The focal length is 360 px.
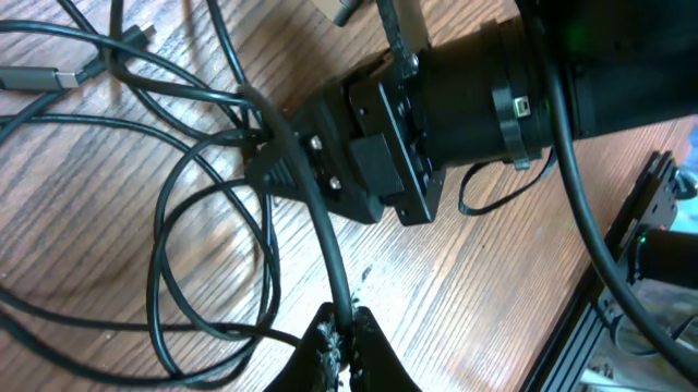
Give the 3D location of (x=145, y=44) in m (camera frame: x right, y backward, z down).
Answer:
(-0.112, -0.193, -0.084)

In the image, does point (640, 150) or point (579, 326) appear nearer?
point (579, 326)

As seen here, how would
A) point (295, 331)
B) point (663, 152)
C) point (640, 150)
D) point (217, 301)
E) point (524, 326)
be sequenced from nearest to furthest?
point (217, 301)
point (295, 331)
point (524, 326)
point (640, 150)
point (663, 152)

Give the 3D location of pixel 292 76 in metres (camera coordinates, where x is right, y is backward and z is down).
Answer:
(-0.038, -0.236, -0.080)

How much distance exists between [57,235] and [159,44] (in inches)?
4.59

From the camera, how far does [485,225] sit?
339 mm

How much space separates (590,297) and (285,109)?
1.342ft

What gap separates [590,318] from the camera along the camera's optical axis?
1.351 ft

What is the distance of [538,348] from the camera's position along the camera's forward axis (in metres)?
0.399

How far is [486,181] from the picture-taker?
0.334 metres

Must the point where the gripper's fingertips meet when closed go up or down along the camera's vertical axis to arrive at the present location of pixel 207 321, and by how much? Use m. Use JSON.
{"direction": "down", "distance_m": 0.045}

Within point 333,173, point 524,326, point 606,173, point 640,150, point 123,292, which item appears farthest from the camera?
point 640,150

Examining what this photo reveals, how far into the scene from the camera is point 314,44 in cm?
24.1

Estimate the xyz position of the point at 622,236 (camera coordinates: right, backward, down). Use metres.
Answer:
(0.335, -0.431, 0.049)

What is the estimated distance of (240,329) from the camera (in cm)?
23.0

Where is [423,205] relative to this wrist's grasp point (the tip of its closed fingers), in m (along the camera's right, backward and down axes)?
(0.031, -0.051, -0.030)

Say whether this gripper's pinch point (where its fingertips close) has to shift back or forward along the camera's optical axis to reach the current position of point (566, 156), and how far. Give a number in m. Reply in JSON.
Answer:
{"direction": "forward", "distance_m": 0.035}

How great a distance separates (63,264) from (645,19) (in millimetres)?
261

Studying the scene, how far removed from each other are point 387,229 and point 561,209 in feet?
0.779

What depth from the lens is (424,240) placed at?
0.304 meters

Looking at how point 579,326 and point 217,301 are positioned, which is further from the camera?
point 579,326

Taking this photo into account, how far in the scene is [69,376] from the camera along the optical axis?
0.624 feet

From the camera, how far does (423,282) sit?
0.307 metres

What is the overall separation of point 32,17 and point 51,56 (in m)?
0.018

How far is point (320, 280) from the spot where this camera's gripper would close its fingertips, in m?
0.167

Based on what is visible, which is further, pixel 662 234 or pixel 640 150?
pixel 640 150

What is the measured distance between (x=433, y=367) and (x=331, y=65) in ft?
0.899
